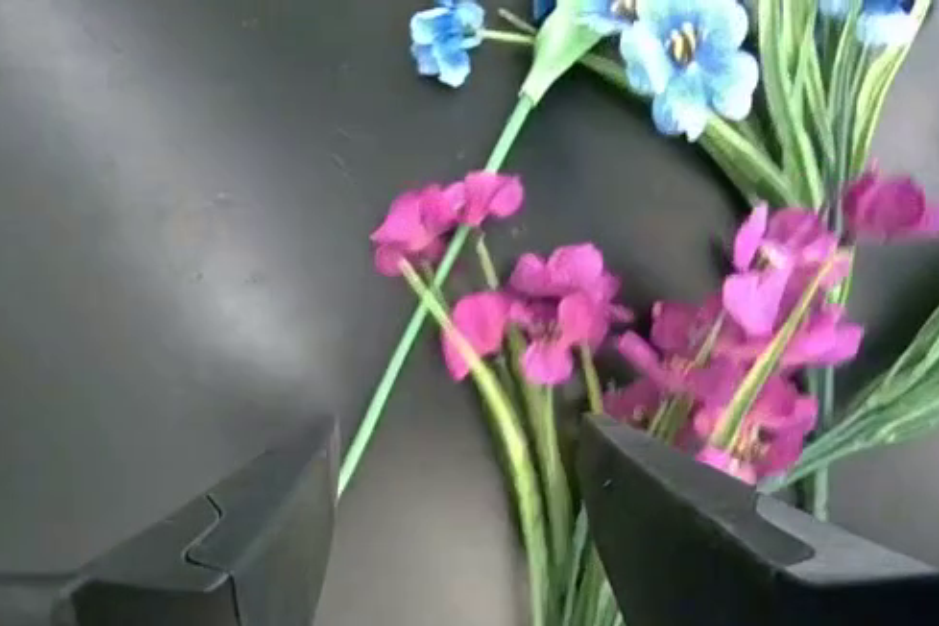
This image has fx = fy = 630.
**Question:** Do you know how far the fingertips are from the magenta blossom located at (890,210)? A rough figure will do.
**Answer:** about 19 cm

**Question:** Where is the thin green stem located at (361,440) left-right relative to the gripper fingers, and how far? A rough figure will do.
**Answer:** 3 cm to the left

